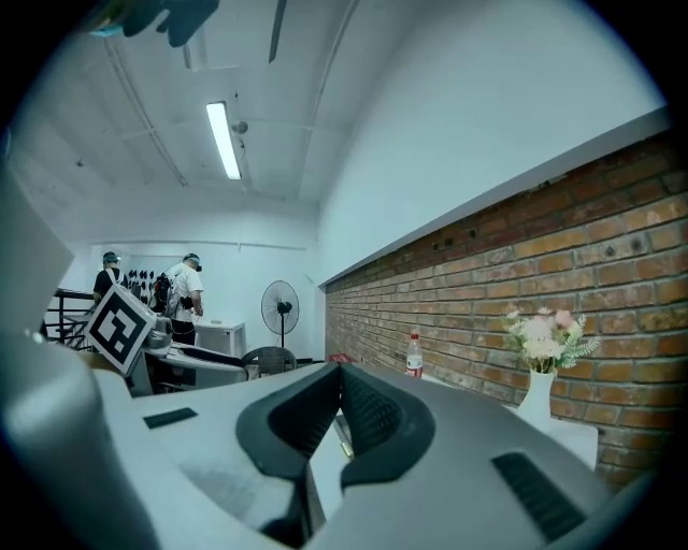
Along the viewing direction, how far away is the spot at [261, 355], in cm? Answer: The depth is 131.3 centimeters.
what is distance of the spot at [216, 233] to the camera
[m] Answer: 2.438 meters.
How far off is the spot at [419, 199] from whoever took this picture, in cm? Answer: Its depth is about 61.9 centimeters.
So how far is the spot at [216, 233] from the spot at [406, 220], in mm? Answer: Just about 3177 millimeters.
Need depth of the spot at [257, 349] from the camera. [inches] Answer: Roughly 53.0 inches.
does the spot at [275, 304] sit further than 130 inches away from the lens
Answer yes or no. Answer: No.
